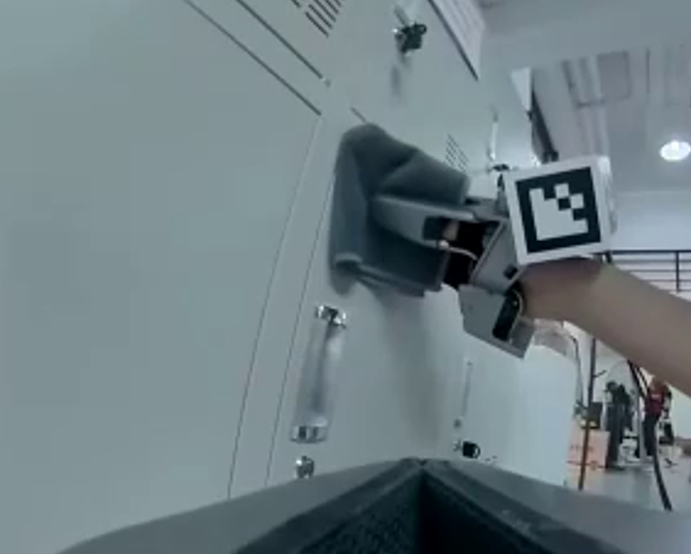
How far off is point x=479, y=118 from point x=219, y=395 in cm? A rough figure will do. Answer in a sentence. Point x=219, y=395 and point x=479, y=118 sit about 55 centimeters from each other.
Along the viewing direction, how far away is point x=466, y=447 in cm? A rough figure will do. Answer in a sentence. The photo places point x=466, y=447 at a depth of 47 centimeters.
Can you tell me whether point x=479, y=118 or point x=72, y=283 is closer to the camera? Answer in a sentence. Comparing how far point x=479, y=118 and point x=72, y=283 are from the camera, the nearer is point x=72, y=283.
